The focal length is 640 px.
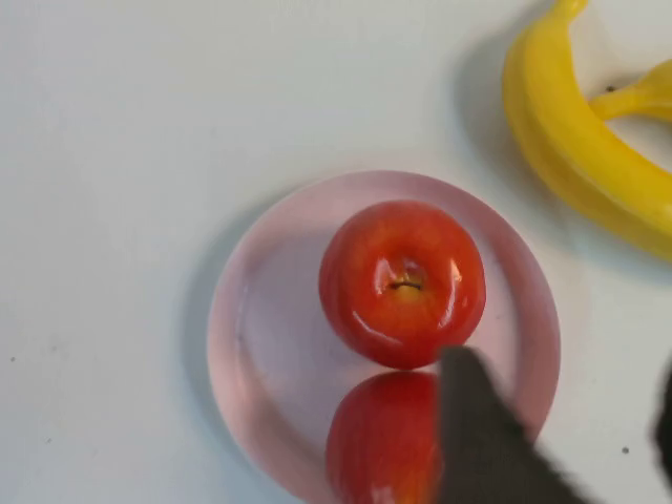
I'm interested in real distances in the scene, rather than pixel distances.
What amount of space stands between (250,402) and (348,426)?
0.289 ft

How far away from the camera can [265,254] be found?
35.6 centimetres

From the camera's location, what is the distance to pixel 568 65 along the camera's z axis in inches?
12.31

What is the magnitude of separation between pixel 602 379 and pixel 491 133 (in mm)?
144

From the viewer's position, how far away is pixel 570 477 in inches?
13.20

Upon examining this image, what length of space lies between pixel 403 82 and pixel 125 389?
0.236 meters

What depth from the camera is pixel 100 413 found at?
0.368m

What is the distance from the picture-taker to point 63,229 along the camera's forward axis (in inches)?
14.96

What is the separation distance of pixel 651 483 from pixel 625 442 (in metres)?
0.024

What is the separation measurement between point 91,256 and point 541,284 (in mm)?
254

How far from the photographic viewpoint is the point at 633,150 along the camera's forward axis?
309 millimetres

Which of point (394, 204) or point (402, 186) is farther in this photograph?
point (402, 186)

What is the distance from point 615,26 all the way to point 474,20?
76 mm

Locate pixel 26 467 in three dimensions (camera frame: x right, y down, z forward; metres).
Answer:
(-0.176, 0.116, 0.371)

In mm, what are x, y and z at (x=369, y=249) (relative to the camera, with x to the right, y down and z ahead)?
(16, -8, 282)

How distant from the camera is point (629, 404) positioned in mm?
335

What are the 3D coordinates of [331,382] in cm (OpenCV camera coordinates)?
(-0.1, 6.4, 35.1)

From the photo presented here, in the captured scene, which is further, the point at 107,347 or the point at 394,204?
the point at 107,347

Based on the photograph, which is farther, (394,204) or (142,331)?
(142,331)

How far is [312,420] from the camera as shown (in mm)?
352

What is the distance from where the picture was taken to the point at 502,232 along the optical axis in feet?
1.097
